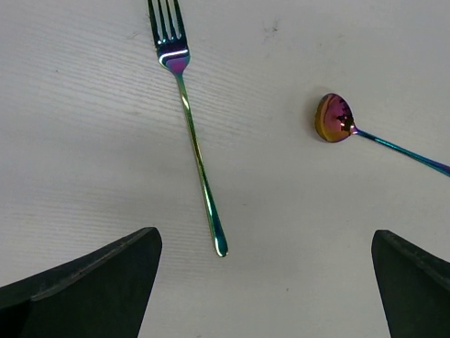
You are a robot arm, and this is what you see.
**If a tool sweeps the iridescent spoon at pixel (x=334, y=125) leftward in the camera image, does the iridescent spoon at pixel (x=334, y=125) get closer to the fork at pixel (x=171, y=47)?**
yes

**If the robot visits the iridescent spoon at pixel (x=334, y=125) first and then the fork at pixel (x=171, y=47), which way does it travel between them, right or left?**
left

